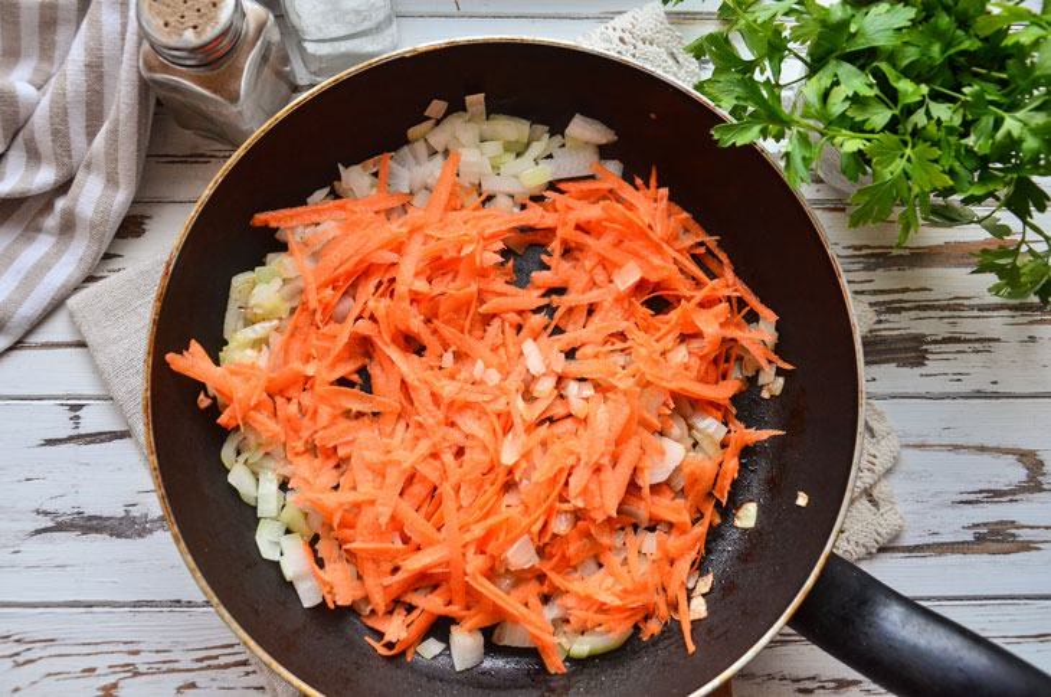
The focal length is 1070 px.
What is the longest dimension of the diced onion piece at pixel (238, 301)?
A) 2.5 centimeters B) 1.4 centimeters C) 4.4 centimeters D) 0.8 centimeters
A
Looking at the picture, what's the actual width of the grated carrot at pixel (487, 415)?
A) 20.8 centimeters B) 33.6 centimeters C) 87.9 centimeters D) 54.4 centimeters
A
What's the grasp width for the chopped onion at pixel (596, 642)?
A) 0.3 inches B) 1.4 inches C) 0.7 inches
A
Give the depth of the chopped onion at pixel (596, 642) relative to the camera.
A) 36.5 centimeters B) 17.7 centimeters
A
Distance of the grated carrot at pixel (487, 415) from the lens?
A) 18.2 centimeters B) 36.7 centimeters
B
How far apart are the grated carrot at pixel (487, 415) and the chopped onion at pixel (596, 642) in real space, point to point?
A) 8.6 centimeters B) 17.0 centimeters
A
